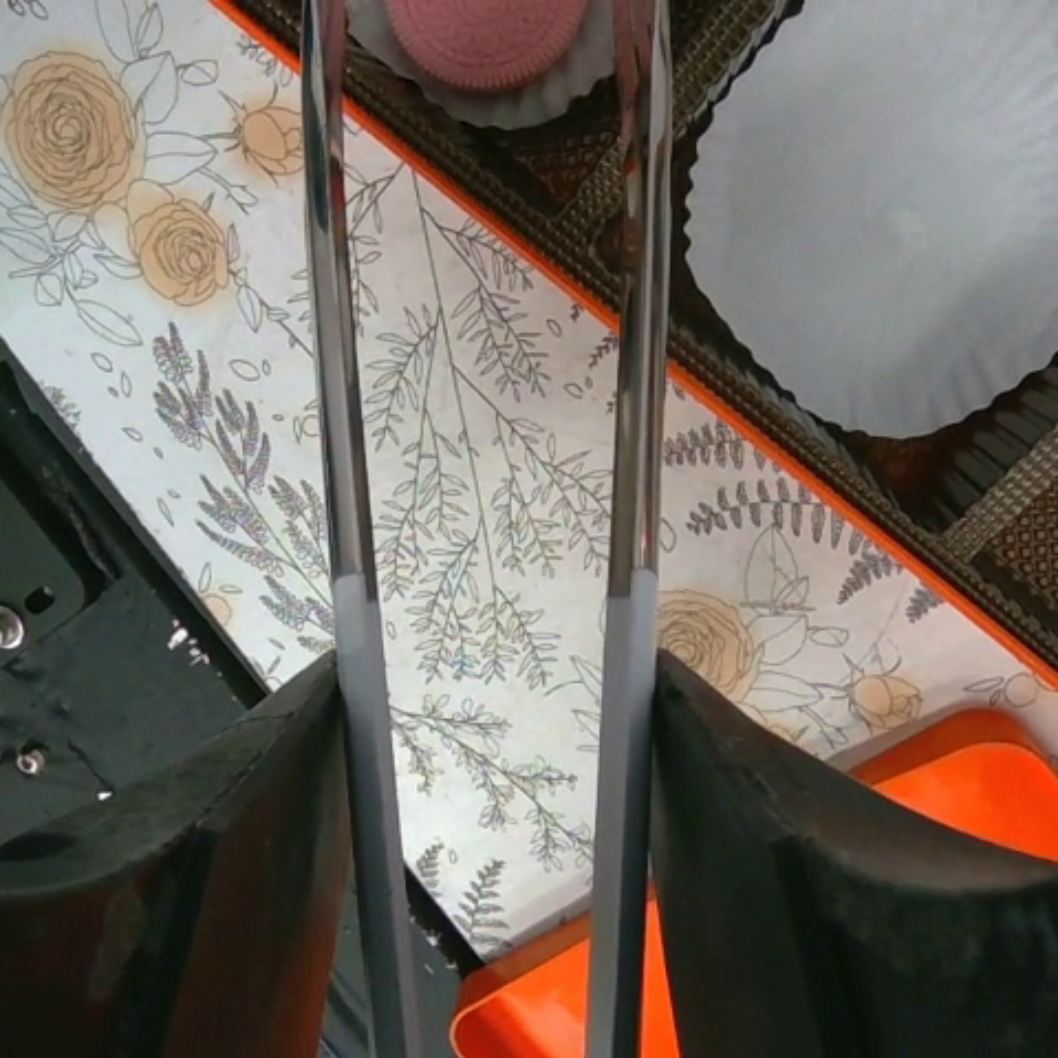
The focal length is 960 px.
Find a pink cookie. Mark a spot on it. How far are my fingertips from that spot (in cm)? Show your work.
Where the fingertips would meet: at (497, 657), depth ≈ 14.9 cm
Pink cookie: at (483, 45), depth ≈ 20.5 cm
Ahead = object depth − fingertip depth = 20.5 − 14.9 = 5.6 cm
Right of the fingertips ≈ -0.3 cm
Down from the fingertips ≈ -12.5 cm
Distance = √(ahead² + right² + down²) = √(5.6² + (-0.3)² + (-12.5)²) = 13.7 cm
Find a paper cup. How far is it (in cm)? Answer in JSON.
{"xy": [937, 142], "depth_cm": 20.8}
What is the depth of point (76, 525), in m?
0.282
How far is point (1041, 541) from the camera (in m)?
0.233
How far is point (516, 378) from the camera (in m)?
0.250
